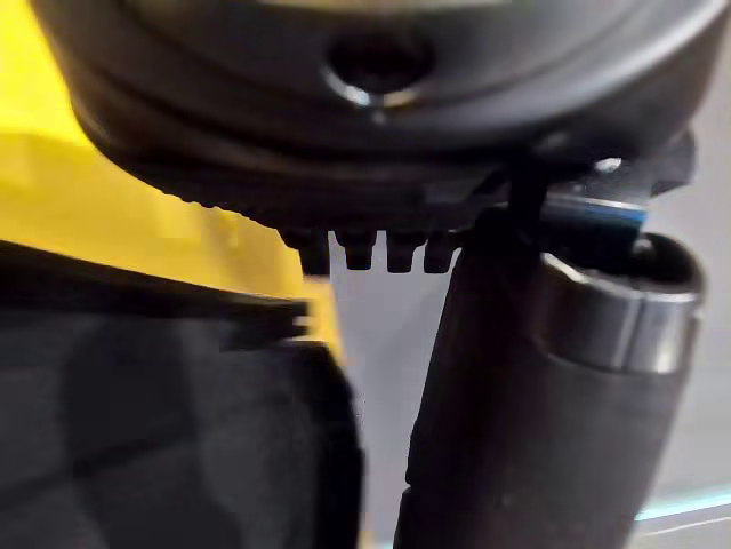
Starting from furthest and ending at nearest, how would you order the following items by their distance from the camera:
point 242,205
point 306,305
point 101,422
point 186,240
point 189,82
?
point 306,305, point 186,240, point 101,422, point 242,205, point 189,82

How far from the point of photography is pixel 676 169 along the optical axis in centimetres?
5.2

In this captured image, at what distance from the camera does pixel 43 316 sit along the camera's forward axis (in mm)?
87

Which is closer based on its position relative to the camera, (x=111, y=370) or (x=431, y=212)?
(x=431, y=212)

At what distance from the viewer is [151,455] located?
0.108m

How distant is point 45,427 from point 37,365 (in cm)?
1.5

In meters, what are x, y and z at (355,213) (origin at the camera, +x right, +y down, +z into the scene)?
(-0.005, -0.016, 0.069)

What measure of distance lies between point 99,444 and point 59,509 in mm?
16

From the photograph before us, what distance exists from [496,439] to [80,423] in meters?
0.105

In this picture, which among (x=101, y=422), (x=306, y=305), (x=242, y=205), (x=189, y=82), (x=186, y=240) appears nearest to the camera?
(x=189, y=82)

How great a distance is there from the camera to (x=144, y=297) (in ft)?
0.365

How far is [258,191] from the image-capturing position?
0.061 metres

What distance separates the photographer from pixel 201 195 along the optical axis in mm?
63

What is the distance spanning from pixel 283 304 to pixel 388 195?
14.4cm

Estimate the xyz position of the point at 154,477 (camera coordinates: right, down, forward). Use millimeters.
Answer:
(-72, 58, 108)

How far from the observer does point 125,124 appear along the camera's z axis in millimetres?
52

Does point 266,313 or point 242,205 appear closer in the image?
point 242,205

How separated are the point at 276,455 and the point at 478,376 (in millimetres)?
121

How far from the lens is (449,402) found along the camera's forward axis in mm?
70

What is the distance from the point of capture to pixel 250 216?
7.2 cm

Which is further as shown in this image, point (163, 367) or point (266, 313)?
point (266, 313)

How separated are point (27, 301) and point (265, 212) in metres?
0.069

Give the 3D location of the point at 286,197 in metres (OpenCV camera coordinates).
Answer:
(-0.017, -0.018, 0.063)
